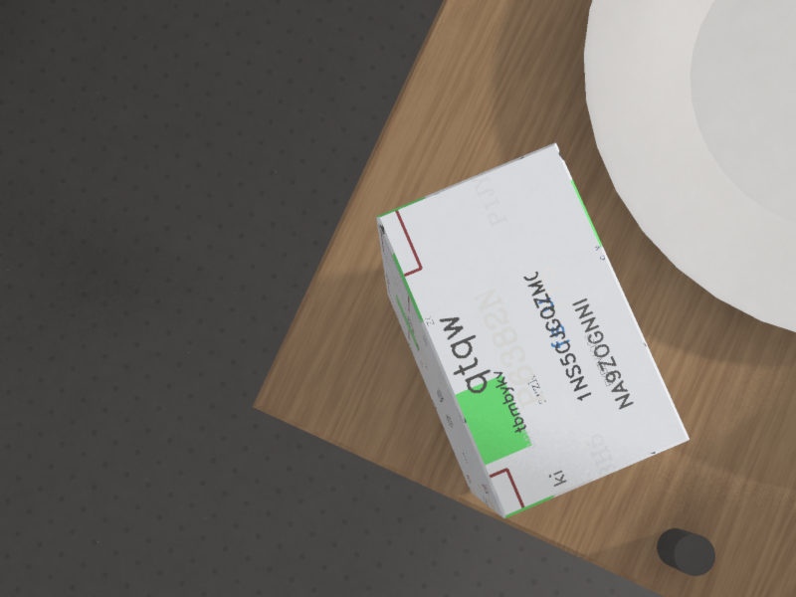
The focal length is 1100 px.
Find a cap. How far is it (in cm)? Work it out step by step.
Location: (686, 551)
Opposite edges: (677, 569), (694, 533)
Size in the image = √((694 − 677)² + (569 − 533)²) = 40 px
Real size ≈ 1.6 cm
Depth = focal length × real size ÷ size in the image = 1100 × 1.6 ÷ 40 = 44.0 cm
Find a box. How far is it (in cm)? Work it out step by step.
Location: (523, 333)
Opposite edges: (459, 182), (587, 483)
Size in the image = √((587 − 459)² + (483 − 182)²) = 327 px
Real size ≈ 9.1 cm
Depth = focal length × real size ÷ size in the image = 1100 × 9.1 ÷ 327 = 30.6 cm
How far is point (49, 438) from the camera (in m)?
1.25
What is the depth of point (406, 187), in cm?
48.4
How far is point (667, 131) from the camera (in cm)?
47.6
